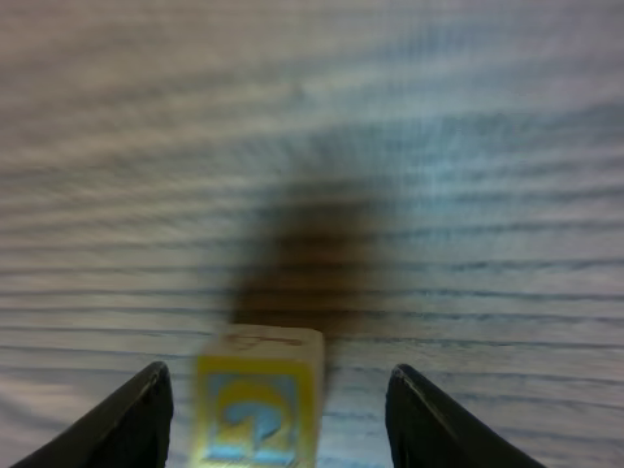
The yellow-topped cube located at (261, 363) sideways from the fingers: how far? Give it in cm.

Left by 0.3 centimeters.

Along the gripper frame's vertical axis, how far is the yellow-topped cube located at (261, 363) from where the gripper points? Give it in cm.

Up by 0.4 centimeters.

